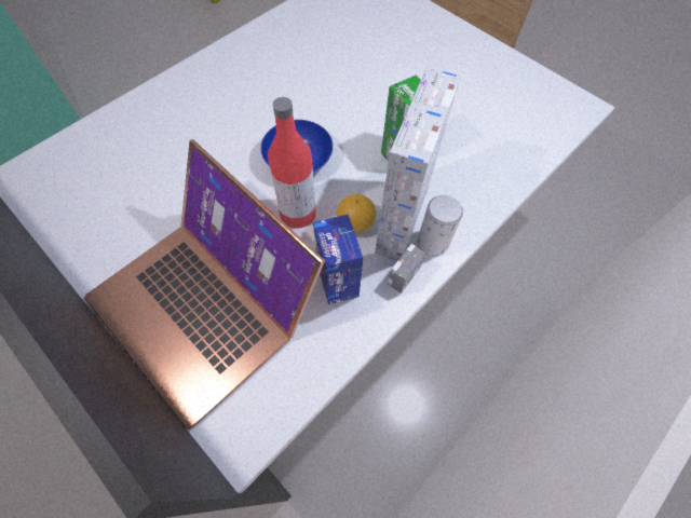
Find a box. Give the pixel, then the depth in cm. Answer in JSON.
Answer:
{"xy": [414, 160], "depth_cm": 63.6}

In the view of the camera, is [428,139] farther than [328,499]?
No

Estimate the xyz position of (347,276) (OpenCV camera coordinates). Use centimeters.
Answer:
(0.3, 3.0, 76.7)

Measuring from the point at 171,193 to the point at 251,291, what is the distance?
315 mm

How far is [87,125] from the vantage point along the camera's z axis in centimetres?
105.7

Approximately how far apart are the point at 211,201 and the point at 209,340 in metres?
0.251

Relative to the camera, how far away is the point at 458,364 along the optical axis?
1663 mm

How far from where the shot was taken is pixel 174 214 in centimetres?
94.6

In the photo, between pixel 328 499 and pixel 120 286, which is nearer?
pixel 120 286

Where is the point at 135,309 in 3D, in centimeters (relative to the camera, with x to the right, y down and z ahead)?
(-39.0, 9.3, 83.4)

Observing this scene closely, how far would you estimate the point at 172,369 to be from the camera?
0.784 meters

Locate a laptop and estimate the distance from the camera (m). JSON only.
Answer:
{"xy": [209, 292], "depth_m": 0.850}

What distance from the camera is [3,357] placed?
5.418ft

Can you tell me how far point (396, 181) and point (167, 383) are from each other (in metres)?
0.514

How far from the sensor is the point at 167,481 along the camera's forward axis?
441mm

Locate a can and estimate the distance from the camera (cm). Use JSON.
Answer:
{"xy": [439, 225], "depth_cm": 80.7}

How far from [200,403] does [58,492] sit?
109.8cm

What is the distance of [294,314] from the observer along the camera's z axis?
773 mm

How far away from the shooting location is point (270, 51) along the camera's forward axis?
1186 mm

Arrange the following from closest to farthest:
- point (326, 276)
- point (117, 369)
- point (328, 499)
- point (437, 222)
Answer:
point (117, 369), point (326, 276), point (437, 222), point (328, 499)
